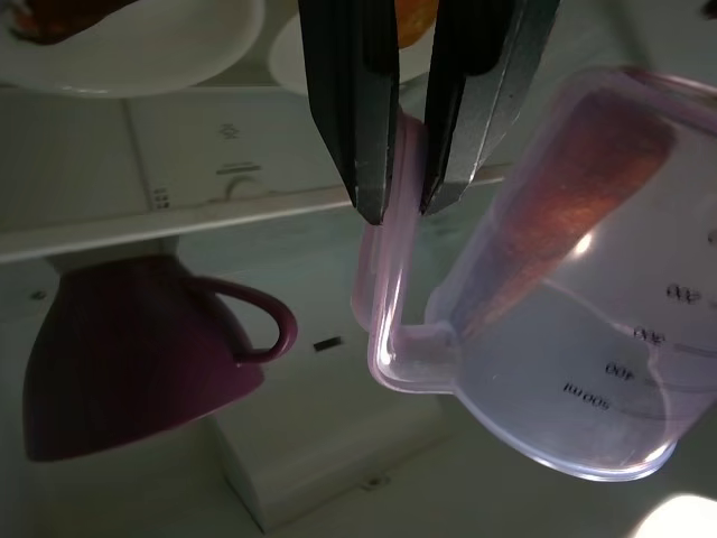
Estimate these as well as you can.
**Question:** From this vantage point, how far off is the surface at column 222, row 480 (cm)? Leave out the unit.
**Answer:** 39.0

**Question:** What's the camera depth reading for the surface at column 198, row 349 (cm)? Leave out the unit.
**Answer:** 18.7

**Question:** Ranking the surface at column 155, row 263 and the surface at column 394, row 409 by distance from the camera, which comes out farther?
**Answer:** surface at column 394, row 409

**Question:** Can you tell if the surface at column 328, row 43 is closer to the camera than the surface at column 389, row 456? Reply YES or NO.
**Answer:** YES

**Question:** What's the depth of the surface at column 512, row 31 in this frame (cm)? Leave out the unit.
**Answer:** 6.2

